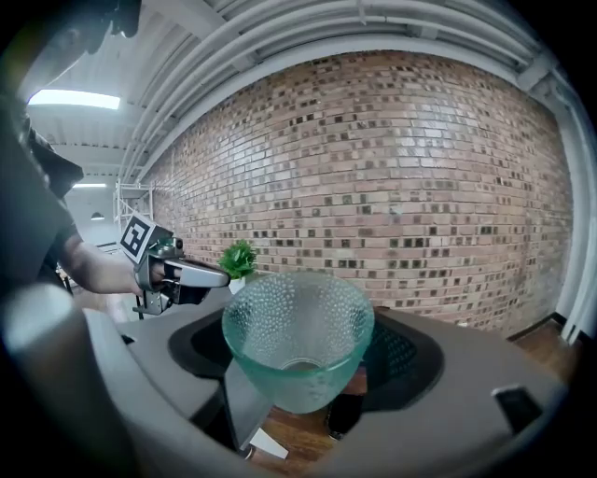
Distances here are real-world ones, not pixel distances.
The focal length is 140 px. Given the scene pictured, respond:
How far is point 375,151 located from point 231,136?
106.7 centimetres

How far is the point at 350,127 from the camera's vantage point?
655mm

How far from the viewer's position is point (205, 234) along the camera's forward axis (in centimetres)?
119.3

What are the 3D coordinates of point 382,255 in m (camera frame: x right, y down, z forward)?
(0.456, 0.110, 0.692)

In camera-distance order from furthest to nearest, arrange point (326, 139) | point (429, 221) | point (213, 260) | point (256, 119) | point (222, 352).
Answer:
point (213, 260) → point (256, 119) → point (326, 139) → point (429, 221) → point (222, 352)

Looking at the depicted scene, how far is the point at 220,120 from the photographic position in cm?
98.1

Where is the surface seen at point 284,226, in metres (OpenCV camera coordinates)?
(-0.086, -0.054, 0.878)

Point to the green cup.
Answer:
(298, 351)

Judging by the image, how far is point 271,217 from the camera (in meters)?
0.905

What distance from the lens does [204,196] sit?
113.6 cm

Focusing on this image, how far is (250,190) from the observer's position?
940 mm

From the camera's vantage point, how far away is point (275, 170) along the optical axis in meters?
0.851

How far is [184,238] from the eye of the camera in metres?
1.373

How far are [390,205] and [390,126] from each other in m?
0.451

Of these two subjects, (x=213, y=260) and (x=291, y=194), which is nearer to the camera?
(x=291, y=194)

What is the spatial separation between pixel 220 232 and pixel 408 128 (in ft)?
4.894

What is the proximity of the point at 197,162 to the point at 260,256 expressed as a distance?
1.159 m

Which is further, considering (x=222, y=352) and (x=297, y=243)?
(x=297, y=243)
